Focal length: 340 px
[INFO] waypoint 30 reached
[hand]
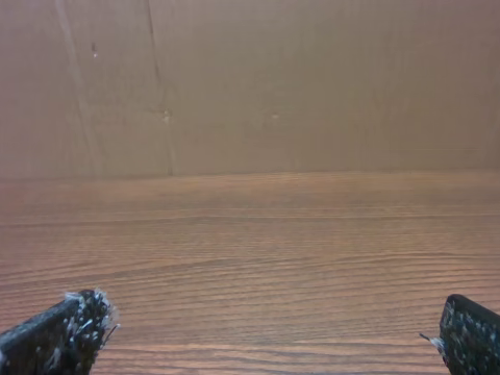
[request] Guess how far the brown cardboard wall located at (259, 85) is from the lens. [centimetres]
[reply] 57.8 centimetres
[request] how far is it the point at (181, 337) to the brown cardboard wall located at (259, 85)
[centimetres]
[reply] 41.6 centimetres
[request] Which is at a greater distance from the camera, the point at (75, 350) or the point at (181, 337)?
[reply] the point at (181, 337)
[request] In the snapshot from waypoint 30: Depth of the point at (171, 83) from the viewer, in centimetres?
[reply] 58.8 centimetres
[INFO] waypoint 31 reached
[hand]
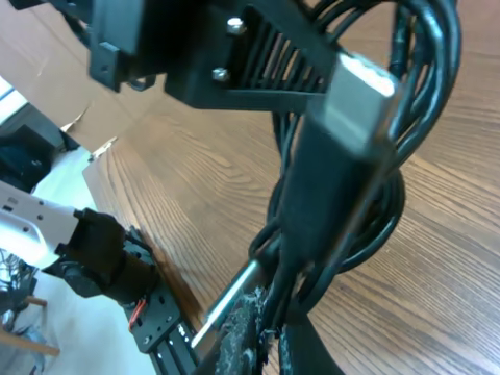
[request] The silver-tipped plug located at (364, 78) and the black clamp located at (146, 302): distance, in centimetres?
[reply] 47.8 centimetres
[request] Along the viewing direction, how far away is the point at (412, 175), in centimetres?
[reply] 42.1 centimetres
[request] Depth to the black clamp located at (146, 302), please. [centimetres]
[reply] 47.4 centimetres
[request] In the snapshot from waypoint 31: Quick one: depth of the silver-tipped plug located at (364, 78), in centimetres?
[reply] 6.1 centimetres
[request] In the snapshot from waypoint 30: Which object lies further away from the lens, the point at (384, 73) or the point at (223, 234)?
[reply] the point at (384, 73)
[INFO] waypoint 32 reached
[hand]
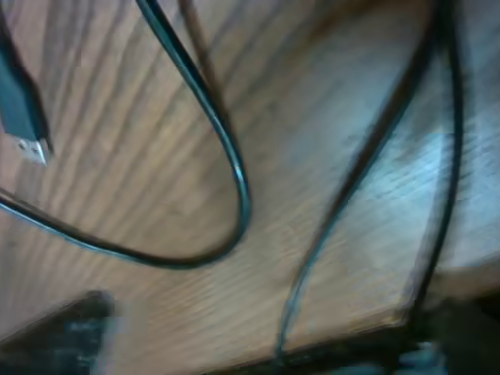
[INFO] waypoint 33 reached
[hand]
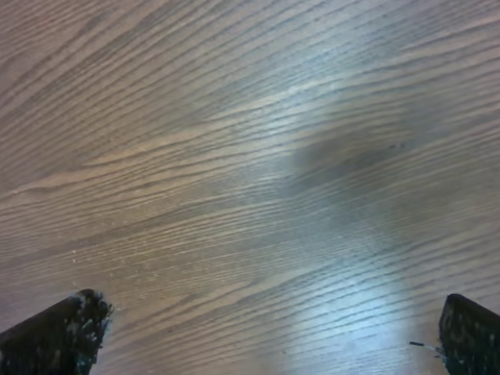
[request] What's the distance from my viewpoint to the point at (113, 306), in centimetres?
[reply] 39.1 centimetres
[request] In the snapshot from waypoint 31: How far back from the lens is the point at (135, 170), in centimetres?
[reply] 79.0 centimetres
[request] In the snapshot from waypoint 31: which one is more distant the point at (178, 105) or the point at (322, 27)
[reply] the point at (178, 105)
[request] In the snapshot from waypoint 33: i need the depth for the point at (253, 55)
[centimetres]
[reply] 28.9 centimetres
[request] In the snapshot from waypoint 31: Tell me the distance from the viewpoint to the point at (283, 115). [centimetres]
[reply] 16.1 centimetres
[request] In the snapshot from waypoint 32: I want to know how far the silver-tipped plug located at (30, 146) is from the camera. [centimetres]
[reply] 15.3 centimetres
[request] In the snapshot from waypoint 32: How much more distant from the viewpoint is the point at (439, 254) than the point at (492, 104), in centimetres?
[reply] 4.1 centimetres
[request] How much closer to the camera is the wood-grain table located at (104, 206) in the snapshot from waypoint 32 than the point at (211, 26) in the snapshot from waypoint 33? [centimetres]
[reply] 12.1 centimetres
